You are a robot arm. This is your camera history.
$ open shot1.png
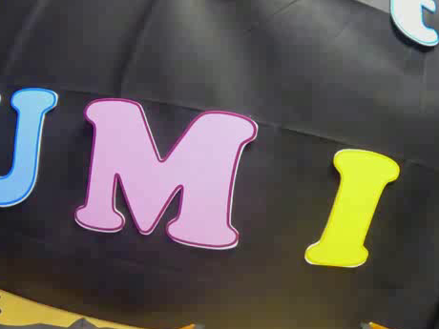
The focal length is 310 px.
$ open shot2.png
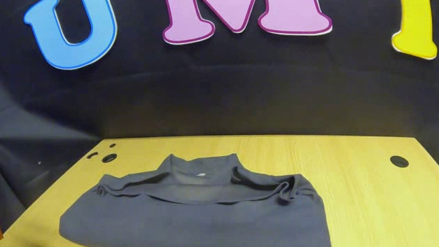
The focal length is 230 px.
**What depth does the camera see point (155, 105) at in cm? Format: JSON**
{"answer_cm": 63}

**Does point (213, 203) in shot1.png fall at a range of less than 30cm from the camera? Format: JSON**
{"answer": false}

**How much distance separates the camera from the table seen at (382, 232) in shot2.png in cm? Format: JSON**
{"answer_cm": 27}

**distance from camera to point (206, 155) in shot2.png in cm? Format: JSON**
{"answer_cm": 62}

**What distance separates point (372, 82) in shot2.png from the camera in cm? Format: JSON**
{"answer_cm": 47}

